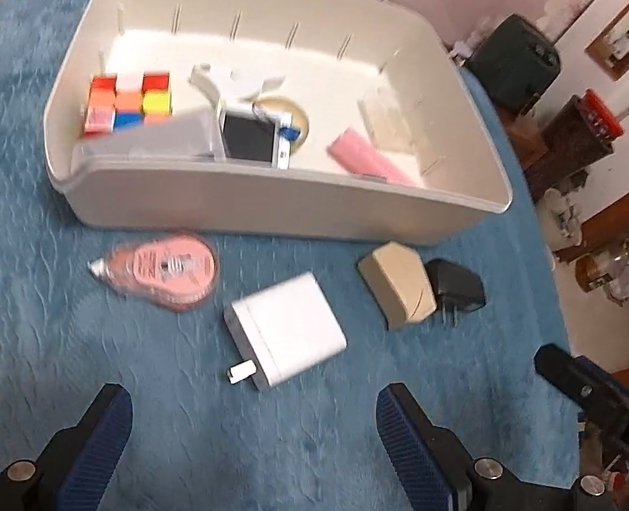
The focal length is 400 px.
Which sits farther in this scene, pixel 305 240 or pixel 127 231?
pixel 305 240

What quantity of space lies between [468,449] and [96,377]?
0.271 meters

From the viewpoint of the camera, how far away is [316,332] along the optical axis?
0.225 meters

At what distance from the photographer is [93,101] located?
20.0 cm

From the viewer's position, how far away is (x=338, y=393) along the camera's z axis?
0.244 meters

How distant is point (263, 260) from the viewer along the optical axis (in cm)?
26.1

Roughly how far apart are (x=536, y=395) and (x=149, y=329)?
33.8 cm

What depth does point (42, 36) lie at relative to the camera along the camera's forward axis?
0.271 m

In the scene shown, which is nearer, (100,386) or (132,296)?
(100,386)

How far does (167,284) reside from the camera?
0.703 ft

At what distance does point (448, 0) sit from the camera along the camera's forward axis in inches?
42.14

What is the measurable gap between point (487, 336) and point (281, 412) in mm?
196

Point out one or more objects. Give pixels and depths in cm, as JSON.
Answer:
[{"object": "puzzle cube", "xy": [127, 104], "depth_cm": 20.8}, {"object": "pink round case", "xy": [166, 271], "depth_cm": 21.7}]

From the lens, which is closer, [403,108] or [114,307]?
[114,307]

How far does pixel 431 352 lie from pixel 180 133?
0.751ft

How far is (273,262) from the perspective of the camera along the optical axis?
264 mm

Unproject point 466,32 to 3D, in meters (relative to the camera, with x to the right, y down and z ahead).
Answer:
(0.576, -0.799, 1.184)

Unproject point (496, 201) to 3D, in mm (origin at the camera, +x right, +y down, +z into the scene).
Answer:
(145, -44, 287)
